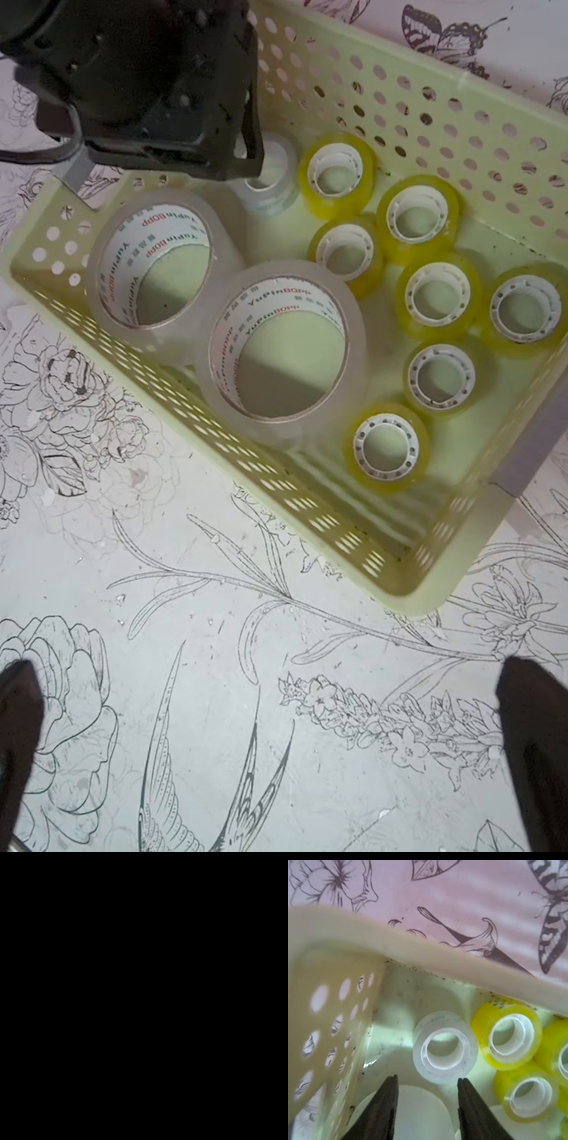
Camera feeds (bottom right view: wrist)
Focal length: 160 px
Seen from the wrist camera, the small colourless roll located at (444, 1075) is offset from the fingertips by 13 mm right.
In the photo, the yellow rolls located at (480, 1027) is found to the right of the gripper.
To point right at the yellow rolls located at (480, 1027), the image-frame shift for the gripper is up.
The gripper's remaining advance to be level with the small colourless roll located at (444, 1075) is 25 mm.
